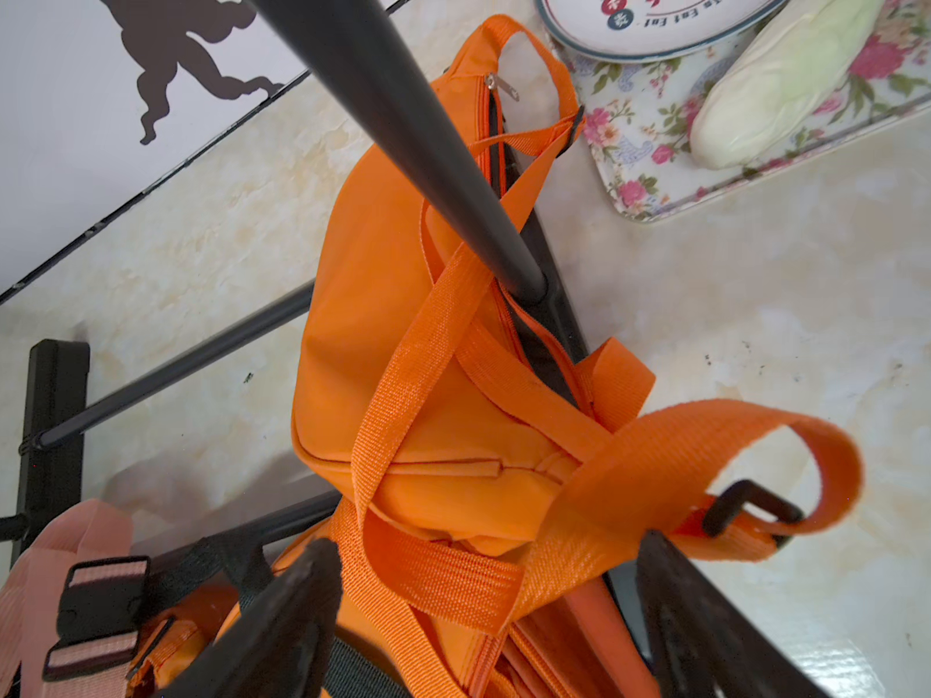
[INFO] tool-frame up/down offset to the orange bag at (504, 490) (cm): down: 3.6
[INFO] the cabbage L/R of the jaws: right
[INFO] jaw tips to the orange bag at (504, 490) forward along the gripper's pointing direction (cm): 5.4
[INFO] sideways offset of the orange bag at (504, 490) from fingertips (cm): right: 0.5
